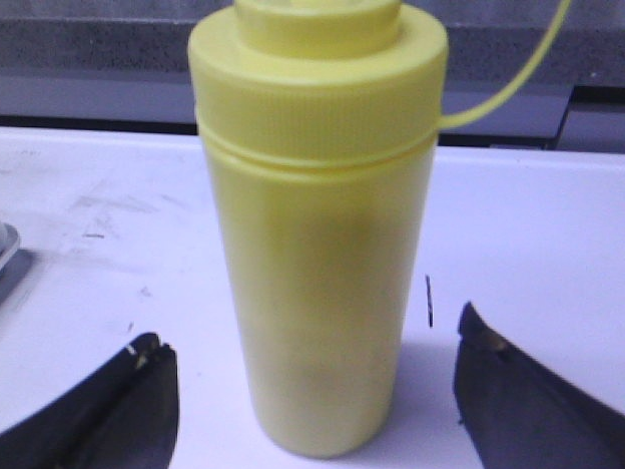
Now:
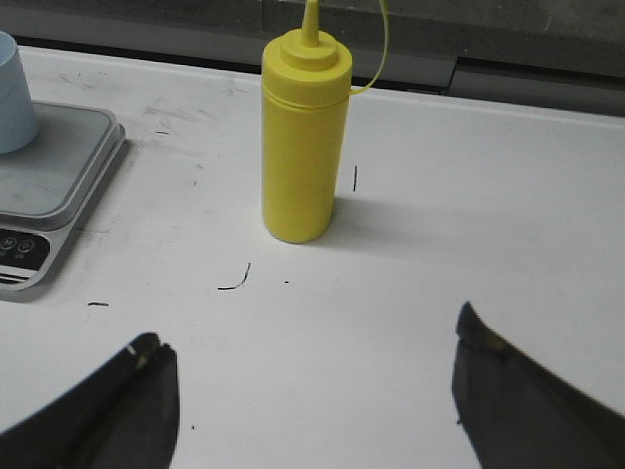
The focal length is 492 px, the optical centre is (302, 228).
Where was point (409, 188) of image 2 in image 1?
[539, 319]
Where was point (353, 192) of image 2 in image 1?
[429, 330]
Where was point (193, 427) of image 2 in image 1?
out of view
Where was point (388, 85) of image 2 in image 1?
[458, 141]
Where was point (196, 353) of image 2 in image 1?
out of view
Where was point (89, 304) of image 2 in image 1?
out of view
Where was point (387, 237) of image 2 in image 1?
hidden
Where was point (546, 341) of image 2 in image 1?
out of view
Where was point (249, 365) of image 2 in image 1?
out of view
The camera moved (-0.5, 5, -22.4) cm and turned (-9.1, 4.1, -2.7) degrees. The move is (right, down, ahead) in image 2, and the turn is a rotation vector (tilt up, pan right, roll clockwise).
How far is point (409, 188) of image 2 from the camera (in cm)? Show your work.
In image 1: (539, 319)
Lens distortion: small
With the camera's turn undone = (539, 319) rotated by (9.1, -4.1, 2.7) degrees = (491, 248)
Shift in x = 491 − 409 = 82 px
Pixels from centre = 491 − 302 = 189 px
Depth = (focal length × move right − pixels from centre × move ahead) / shift = (492 × (-0.5) − 189 × (-22.4)) / 82 = (-246 − (-4233.6)) / 82 = 3987.6 / 82 = 48.6 cm
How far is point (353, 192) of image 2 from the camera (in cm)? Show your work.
In image 1: (429, 330)
Lens distortion: small
With the camera's turn undone = (429, 330) rotated by (9.1, -4.1, 2.7) degrees = (387, 254)
Shift in y = 254 − 192 = 62 px
Pixels from centre = 254 − 228 = 26 px
Depth = (focal length × move down − pixels from centre × move ahead) / shift = (492 × 5 − 26 × (-22.4)) / 62 = (2460 − (-582.4)) / 62 = 3042.4 / 62 = 49.1 cm
